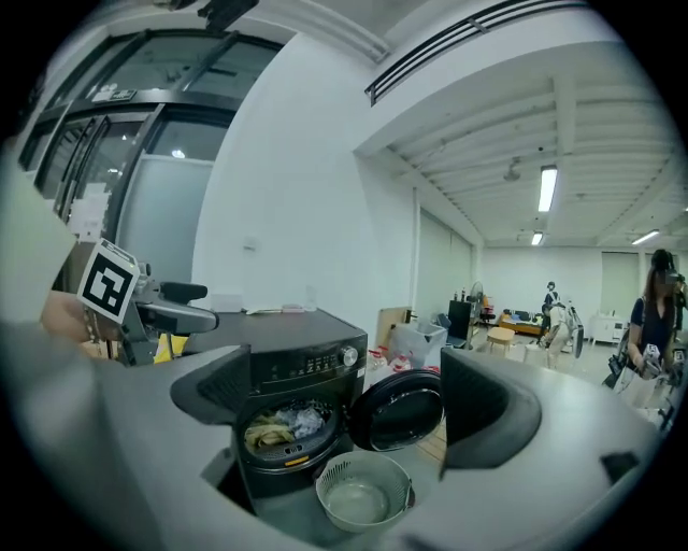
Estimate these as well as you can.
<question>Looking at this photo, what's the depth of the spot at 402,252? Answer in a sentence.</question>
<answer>The spot at 402,252 is at a depth of 6.5 feet.</answer>
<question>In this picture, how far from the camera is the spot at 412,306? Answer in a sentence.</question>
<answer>Seen from the camera, the spot at 412,306 lies at a depth of 6.8 feet.</answer>
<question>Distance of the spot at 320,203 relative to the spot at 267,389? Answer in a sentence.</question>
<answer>The distance of the spot at 267,389 from the spot at 320,203 is about 4.4 feet.</answer>
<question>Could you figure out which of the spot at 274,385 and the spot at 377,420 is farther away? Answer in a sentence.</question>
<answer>In this photo, of the spot at 274,385 and the spot at 377,420, the more distant one is the spot at 377,420.</answer>
